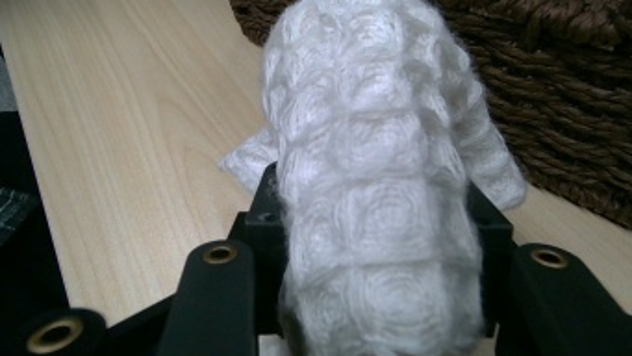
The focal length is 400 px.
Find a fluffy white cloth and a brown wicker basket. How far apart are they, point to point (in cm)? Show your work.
Fluffy white cloth: pixel (379, 138), depth ≈ 6.7 cm
Brown wicker basket: pixel (579, 13), depth ≈ 10.3 cm
Gap in the image plane ≈ 6.6 cm
Depth gap = 10.3 - 6.7 = 3.6 cm
Total distance = √(gap in the image plane² + depth gap²) = √(6.6² + 3.6²) = 7.5 cm
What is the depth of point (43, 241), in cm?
25.0
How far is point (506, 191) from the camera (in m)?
0.099
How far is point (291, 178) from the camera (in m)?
0.074
